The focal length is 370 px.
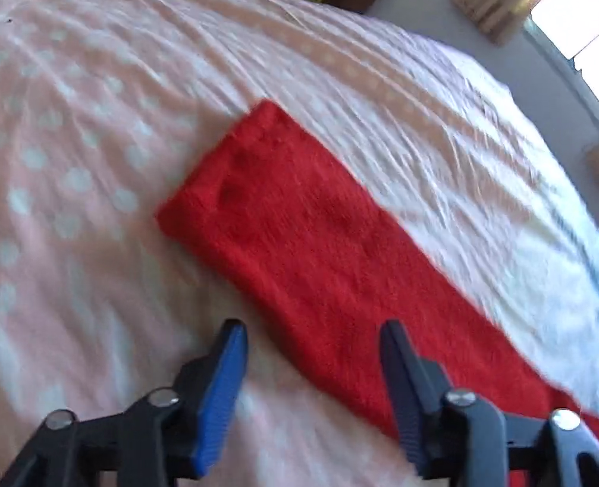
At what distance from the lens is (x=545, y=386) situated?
19.4cm

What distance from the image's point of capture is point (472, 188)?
275 mm

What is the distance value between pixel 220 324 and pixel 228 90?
0.107m

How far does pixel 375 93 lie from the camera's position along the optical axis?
0.809 ft

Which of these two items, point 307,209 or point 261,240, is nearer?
point 261,240

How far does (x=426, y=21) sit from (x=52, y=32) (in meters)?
2.260

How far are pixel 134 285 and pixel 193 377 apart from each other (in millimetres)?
30

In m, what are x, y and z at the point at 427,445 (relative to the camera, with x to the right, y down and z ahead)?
(0.026, 0.042, 0.064)

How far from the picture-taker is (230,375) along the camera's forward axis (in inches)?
3.40

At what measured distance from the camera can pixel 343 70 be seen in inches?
9.44

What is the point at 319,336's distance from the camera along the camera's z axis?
0.370 feet

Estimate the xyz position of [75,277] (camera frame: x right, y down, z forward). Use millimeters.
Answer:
(-57, 9, 80)

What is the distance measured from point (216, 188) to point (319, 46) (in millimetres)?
179

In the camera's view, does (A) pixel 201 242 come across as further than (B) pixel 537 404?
No

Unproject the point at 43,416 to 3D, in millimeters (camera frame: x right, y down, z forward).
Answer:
(-57, 39, 60)

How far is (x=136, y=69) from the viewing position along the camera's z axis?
0.128 meters

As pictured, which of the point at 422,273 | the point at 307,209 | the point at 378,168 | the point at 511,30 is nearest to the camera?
the point at 307,209

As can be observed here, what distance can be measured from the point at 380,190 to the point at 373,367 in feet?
0.328

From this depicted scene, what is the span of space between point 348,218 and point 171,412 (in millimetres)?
108

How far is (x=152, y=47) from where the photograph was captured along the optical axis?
0.461 ft

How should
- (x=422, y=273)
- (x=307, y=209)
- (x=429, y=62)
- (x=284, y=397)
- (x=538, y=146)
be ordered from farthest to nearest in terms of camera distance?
(x=538, y=146), (x=429, y=62), (x=422, y=273), (x=307, y=209), (x=284, y=397)

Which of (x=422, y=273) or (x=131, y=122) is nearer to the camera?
(x=131, y=122)

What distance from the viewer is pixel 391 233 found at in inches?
6.52
